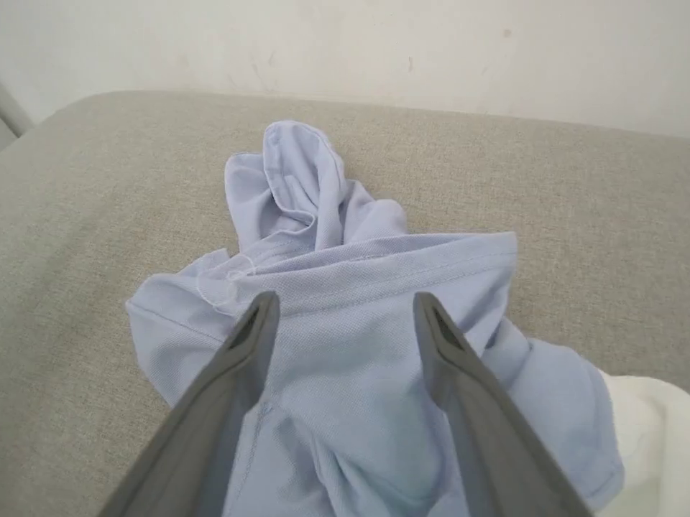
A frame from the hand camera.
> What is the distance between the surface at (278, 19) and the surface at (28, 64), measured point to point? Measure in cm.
About 65.4 centimetres.
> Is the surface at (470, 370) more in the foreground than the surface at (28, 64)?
Yes.
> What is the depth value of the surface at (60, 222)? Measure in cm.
About 32.6 centimetres.
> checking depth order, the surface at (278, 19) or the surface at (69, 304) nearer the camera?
The surface at (69, 304).
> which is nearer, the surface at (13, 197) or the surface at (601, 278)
The surface at (601, 278).
